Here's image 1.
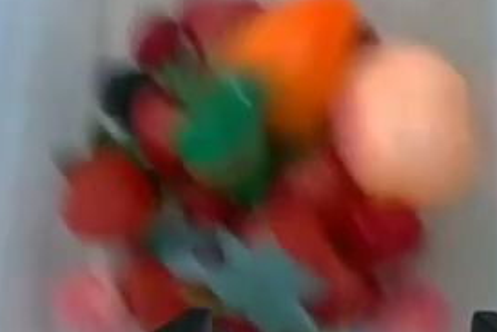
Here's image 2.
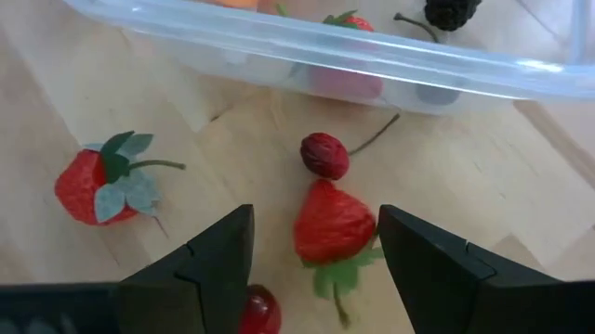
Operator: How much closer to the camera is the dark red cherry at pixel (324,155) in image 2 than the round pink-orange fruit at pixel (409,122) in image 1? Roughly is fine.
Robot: 2 in
